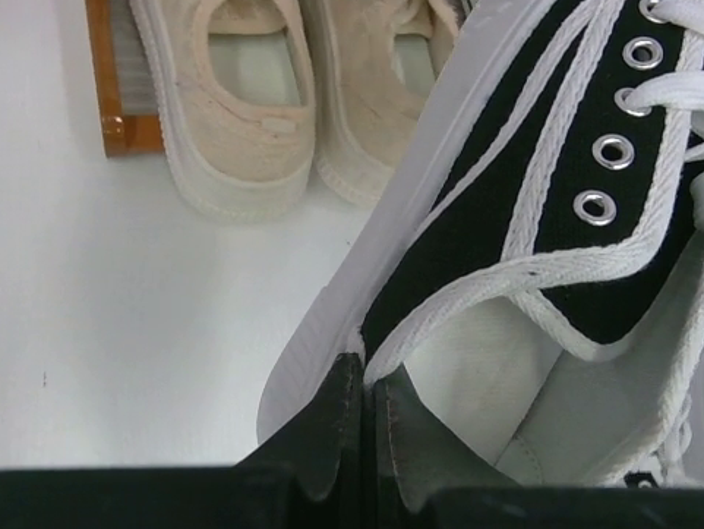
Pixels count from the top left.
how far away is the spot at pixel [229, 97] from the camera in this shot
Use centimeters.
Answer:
26.7 cm
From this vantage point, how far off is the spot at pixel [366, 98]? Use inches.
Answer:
12.2 in
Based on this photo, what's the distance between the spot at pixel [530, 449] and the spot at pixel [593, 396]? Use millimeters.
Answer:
23 mm
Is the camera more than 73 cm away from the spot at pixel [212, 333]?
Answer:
nope
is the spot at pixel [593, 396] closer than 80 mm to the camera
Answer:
nope
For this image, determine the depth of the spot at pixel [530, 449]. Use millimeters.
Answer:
149 mm
